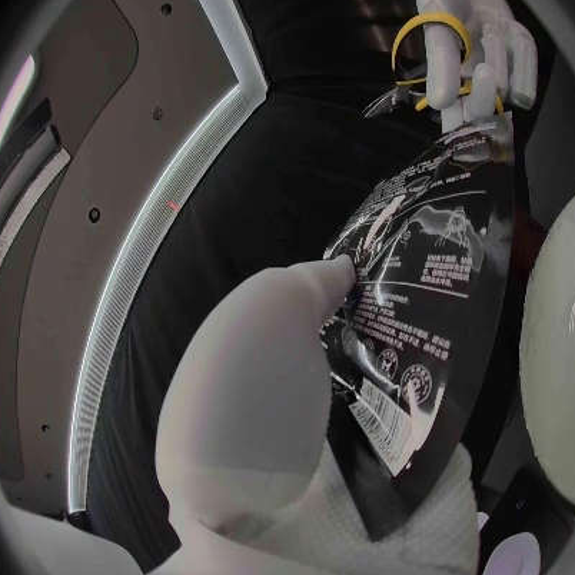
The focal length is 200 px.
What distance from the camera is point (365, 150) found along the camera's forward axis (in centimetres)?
74.6

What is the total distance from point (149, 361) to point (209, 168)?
1071 mm

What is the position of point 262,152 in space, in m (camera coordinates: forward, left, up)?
(1.032, 0.151, 0.627)

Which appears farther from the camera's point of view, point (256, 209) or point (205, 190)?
point (205, 190)

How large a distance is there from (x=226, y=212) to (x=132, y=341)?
0.917 m

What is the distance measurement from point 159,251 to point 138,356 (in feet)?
1.871

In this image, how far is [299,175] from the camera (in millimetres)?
848

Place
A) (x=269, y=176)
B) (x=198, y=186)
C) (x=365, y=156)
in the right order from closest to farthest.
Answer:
(x=365, y=156) → (x=269, y=176) → (x=198, y=186)

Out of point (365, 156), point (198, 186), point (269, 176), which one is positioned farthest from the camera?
point (198, 186)

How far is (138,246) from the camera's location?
1.061 meters

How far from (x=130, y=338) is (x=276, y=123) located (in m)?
1.463

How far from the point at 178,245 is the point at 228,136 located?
725 mm

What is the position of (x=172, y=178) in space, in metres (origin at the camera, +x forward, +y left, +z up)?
(1.081, 0.749, 0.574)

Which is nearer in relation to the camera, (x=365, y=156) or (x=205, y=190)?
(x=365, y=156)

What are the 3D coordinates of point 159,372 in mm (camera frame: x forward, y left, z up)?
(853, 672, -341)

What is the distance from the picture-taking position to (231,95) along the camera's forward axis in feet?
3.635

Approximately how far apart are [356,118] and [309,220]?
0.573 m

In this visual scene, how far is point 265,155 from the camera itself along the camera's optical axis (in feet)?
3.320

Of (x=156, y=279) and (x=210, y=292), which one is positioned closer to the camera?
(x=210, y=292)

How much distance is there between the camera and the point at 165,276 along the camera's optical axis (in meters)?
1.047

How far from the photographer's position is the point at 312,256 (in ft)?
2.268

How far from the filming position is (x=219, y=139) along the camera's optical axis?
1.208m

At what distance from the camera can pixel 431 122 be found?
2.118 ft
